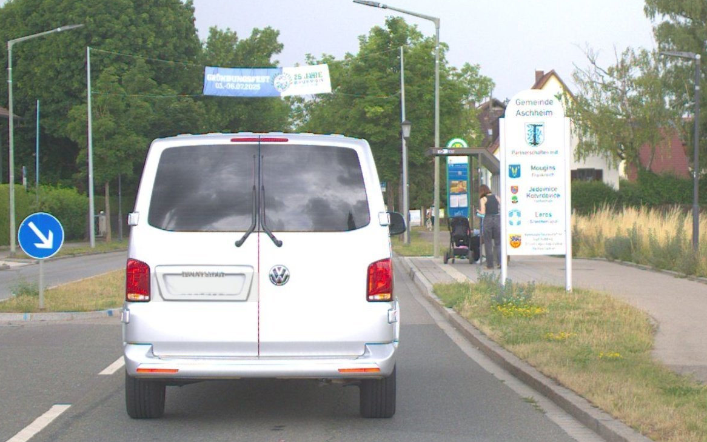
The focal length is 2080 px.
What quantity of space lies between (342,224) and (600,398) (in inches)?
103

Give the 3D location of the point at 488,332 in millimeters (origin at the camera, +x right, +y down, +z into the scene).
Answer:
(1468, 1205, 22589)

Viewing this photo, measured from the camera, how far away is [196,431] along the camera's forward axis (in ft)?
44.4

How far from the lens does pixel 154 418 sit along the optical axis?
13630 millimetres

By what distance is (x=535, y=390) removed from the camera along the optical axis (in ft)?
54.8

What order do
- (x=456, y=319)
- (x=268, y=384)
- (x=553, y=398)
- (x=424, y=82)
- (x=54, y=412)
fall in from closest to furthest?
(x=268, y=384) < (x=54, y=412) < (x=553, y=398) < (x=456, y=319) < (x=424, y=82)

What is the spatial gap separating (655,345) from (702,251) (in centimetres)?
2130

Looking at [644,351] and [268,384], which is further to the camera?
[644,351]

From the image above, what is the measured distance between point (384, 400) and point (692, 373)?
497 cm

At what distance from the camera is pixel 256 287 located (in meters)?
13.2

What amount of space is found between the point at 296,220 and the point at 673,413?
2.80 metres

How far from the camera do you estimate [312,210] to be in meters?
13.4

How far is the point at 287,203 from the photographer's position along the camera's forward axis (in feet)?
43.9

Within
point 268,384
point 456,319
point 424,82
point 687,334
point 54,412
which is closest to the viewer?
point 268,384

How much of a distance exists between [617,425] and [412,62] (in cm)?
6381

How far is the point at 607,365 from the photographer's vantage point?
57.4 ft

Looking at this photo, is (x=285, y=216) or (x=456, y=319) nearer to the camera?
(x=285, y=216)

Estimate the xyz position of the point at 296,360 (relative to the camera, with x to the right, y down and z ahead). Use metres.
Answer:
(-0.37, 0.89, 13.29)

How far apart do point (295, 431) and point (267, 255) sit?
1192 mm

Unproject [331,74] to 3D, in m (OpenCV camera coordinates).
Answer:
(-0.75, -5.08, 72.48)

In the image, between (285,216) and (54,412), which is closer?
(285,216)

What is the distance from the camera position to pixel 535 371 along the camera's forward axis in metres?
17.5

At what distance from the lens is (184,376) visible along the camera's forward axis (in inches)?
523
